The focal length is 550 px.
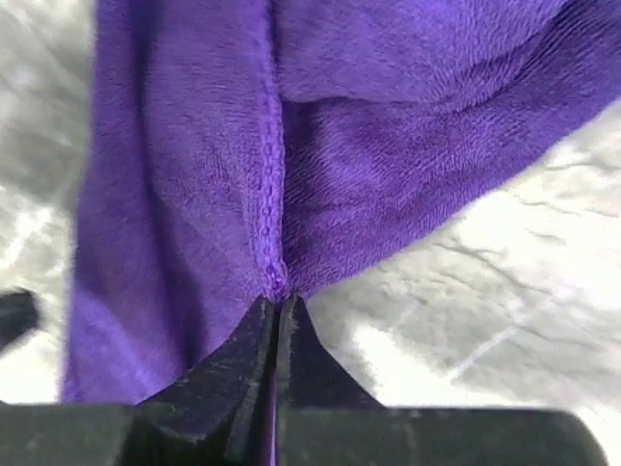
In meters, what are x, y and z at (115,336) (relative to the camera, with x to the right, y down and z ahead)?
(-0.063, 0.034, 0.177)

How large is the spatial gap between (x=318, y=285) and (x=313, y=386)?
7.2 cm

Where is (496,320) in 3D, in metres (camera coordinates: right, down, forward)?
(0.051, 0.024, 0.152)

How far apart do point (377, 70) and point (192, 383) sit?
0.081m

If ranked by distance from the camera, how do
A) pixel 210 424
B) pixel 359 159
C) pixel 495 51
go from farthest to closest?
pixel 359 159 → pixel 495 51 → pixel 210 424

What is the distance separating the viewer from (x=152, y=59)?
0.487ft

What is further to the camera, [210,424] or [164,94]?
[164,94]

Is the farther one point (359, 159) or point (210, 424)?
point (359, 159)

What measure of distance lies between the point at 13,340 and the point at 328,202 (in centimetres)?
8.8

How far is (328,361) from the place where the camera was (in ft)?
0.321

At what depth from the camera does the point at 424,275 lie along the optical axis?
154 millimetres

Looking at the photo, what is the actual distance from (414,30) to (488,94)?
0.87 inches

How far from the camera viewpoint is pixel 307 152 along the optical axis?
0.470ft

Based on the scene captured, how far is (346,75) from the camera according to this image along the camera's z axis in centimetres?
13.0

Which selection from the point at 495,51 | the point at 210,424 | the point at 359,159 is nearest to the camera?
the point at 210,424

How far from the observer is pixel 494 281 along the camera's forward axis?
14.8cm

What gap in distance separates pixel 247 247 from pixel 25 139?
0.088 meters

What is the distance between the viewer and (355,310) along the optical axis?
6.51 inches

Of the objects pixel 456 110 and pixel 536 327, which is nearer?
pixel 456 110

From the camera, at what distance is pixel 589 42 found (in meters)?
0.116

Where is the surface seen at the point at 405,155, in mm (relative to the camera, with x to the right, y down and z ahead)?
(23, -19, 136)

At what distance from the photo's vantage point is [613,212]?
13.2 centimetres

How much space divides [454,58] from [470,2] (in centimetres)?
1.2
